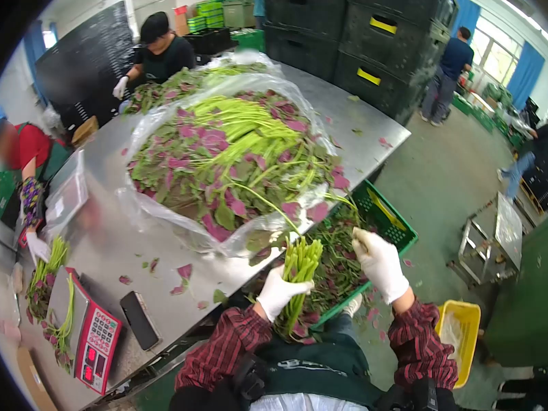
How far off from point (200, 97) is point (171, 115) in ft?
0.378

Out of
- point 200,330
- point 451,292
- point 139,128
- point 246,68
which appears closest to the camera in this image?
point 200,330

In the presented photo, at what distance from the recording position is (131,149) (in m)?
0.542

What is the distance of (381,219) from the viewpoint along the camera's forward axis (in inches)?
38.22

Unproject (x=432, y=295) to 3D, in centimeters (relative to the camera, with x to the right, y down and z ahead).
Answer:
(118.6, 67.2, 113.8)

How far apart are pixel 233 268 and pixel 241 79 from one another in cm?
62.3

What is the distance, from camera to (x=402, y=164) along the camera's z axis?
186.5cm

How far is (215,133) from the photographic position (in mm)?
529

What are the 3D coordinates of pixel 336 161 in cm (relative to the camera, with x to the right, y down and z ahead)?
(21.1, -15.1, 68.3)

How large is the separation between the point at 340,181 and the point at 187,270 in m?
0.509

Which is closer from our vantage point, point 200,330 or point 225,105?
point 200,330

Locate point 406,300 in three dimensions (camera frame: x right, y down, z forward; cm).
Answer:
(22.4, 16.1, 27.9)

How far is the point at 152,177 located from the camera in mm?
477

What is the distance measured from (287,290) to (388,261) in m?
0.185

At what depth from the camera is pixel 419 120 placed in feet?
7.313

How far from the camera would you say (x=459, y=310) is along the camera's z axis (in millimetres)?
840

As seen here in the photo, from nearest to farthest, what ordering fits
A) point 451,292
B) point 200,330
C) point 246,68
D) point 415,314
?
1. point 415,314
2. point 200,330
3. point 246,68
4. point 451,292

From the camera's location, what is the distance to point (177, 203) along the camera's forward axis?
491mm

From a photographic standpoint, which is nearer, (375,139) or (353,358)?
(353,358)

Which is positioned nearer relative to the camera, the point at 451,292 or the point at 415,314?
the point at 415,314

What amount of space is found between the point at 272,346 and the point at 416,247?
1494 mm

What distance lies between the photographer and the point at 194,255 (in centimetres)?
52.8

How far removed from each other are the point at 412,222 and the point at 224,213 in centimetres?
166.1
